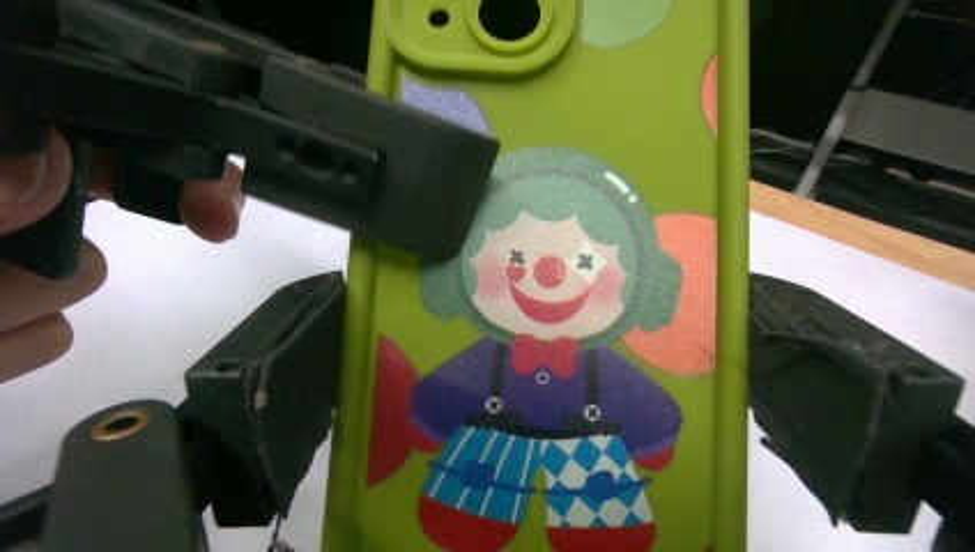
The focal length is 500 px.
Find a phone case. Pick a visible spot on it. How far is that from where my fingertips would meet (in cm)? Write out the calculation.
Where the fingertips would meet: at (526, 304), depth ≈ 11.2 cm
Phone case: at (539, 419), depth ≈ 8.0 cm
Forward = object depth - fingertip depth = 8.0 - 11.2 = -3.2 cm
Right of the fingertips ≈ 0.0 cm
Down from the fingertips ≈ 1.7 cm
Total distance = √(forward² + right² + down²) = √((-3.2)² + 0.0² + 1.7²) = 3.6 cm
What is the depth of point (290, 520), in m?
0.208
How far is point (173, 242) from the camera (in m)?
0.346
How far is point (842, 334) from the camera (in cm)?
6.6
